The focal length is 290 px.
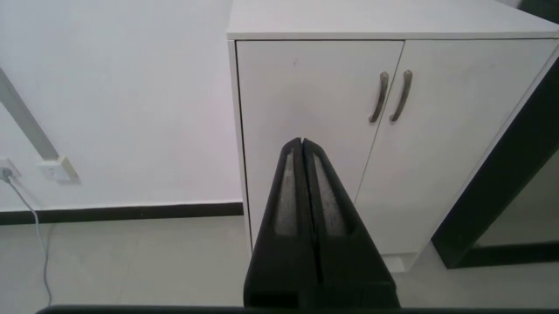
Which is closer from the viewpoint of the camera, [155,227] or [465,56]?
[465,56]

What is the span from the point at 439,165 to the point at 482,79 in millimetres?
177

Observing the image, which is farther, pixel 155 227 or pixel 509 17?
pixel 155 227

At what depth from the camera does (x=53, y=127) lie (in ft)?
2.34

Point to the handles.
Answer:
(382, 96)

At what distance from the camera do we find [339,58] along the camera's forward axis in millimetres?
385

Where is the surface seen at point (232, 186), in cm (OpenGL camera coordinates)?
(-14.5, -8.2, -90.4)

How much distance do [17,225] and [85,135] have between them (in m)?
0.51

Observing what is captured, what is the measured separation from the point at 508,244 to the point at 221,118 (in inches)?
37.50

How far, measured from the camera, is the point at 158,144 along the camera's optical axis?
77.2 centimetres

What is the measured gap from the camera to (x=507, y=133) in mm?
622

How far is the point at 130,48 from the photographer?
1.969ft

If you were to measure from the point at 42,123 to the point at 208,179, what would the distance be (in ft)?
1.43

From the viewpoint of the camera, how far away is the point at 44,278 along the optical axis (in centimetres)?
83.5

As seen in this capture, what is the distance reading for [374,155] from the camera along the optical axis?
1.700 ft

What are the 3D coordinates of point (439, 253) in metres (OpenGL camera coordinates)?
(0.509, -0.295, -0.895)

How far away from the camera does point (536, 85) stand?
439 mm

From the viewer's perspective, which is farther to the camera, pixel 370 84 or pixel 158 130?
pixel 158 130

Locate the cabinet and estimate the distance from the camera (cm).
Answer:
(383,131), 48.1 cm
